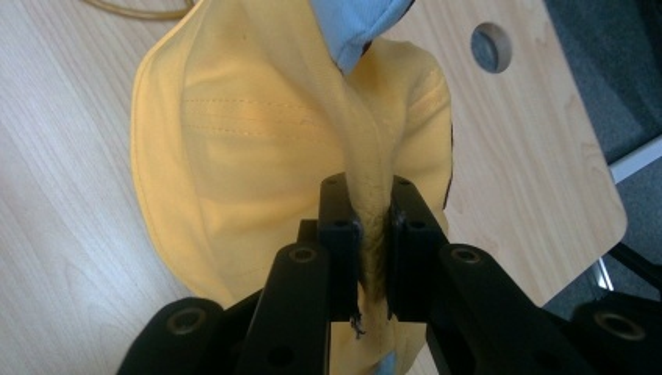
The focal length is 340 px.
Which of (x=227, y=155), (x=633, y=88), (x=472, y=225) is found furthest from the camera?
(x=633, y=88)

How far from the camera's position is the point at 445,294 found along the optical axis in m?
0.067

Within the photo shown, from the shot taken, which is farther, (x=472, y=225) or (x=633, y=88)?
(x=633, y=88)

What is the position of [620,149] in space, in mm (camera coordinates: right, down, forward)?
(1080, -141, 1253)

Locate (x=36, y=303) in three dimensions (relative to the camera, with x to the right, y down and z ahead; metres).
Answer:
(-0.184, 0.073, 0.211)

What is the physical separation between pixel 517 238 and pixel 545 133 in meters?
0.112

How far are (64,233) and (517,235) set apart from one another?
1.225 ft

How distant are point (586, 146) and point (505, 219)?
0.444 feet

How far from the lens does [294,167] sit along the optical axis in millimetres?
143

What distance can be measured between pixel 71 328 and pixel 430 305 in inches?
9.58

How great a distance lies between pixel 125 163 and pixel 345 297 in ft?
0.687

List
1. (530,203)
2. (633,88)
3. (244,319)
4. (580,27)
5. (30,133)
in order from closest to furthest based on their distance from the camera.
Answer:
1. (244,319)
2. (30,133)
3. (530,203)
4. (580,27)
5. (633,88)

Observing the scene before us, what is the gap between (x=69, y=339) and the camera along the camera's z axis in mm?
216

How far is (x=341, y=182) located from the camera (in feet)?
0.357

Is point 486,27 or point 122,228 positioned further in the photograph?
point 486,27

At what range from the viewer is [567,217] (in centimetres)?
35.3

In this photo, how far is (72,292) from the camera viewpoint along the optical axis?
0.217 m

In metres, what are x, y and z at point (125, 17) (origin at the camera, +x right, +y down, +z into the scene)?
(-0.140, -0.116, 0.230)

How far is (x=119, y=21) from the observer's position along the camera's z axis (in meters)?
0.229

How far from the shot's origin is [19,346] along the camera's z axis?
8.21 inches

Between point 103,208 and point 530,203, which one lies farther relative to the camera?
point 530,203

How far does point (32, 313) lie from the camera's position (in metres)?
0.211

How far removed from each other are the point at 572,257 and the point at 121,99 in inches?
17.16
